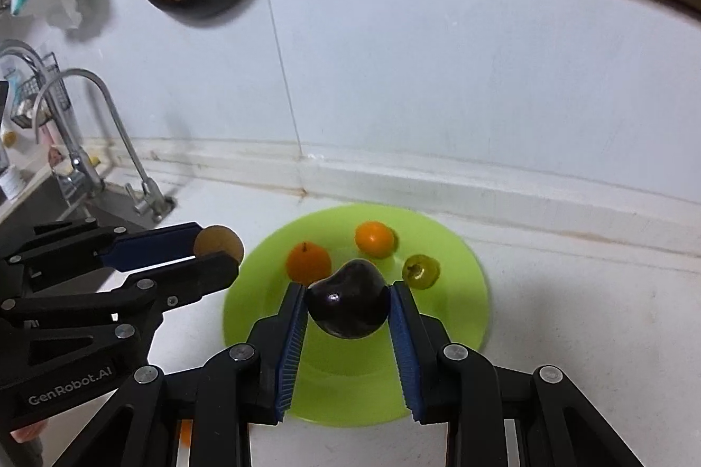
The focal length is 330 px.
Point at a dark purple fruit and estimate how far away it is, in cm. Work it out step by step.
Location: (349, 303)
Opposite edges: (317, 324), (384, 282)
Size in pixels = sqrt((384 - 317)^2 + (324 - 282)^2) = 79 px
True size ≈ 2.7 cm
Depth = focal length * true size / size in pixels = 330 * 2.7 / 79 = 11.3 cm
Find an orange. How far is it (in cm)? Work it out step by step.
Location: (373, 236)
Opposite edges: (356, 229), (394, 249)
Size in pixels = sqrt((394 - 356)^2 + (249 - 229)^2) = 43 px
True size ≈ 3.9 cm
Depth = focal length * true size / size in pixels = 330 * 3.9 / 43 = 29.9 cm
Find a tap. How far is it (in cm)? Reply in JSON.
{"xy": [153, 201], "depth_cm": 41.0}
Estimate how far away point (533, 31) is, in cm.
20.4
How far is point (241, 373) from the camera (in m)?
0.066
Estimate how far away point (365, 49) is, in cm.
27.4
